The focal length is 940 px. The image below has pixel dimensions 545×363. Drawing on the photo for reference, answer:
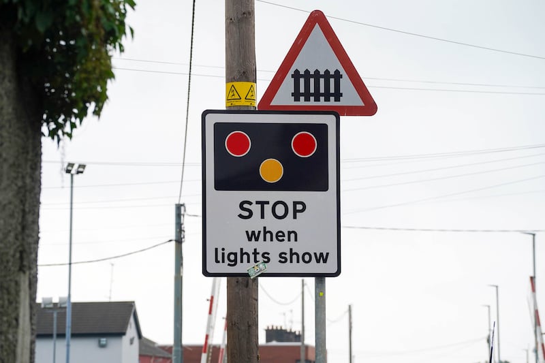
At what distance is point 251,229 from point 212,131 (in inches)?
21.4

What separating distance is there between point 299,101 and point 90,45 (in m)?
1.86

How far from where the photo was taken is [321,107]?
538cm

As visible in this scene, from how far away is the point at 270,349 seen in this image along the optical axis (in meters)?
73.5

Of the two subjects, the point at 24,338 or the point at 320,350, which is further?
the point at 320,350

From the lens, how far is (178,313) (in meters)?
32.2

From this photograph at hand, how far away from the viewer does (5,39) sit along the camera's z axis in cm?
360

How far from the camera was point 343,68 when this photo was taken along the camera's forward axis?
5477 millimetres

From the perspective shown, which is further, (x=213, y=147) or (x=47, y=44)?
(x=213, y=147)

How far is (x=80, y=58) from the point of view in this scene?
3.79 m

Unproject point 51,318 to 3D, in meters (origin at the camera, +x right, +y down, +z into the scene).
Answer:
(-16.87, 10.45, 71.81)

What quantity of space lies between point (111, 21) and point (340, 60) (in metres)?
1.87

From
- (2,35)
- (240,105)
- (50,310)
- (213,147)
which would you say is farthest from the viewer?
(50,310)

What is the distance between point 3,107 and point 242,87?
3020 mm

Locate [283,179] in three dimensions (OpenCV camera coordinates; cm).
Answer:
(5, -1, 487)

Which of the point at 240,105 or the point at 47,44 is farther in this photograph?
the point at 240,105

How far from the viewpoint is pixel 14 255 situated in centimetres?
362

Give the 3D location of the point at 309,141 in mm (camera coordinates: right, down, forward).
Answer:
(193, -205, 4891)

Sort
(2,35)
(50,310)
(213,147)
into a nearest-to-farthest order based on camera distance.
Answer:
(2,35), (213,147), (50,310)

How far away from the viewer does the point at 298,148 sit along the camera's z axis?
4.87 metres

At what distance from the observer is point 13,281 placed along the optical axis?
361 centimetres

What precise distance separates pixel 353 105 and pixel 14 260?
2427 mm

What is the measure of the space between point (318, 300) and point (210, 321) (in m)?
17.5
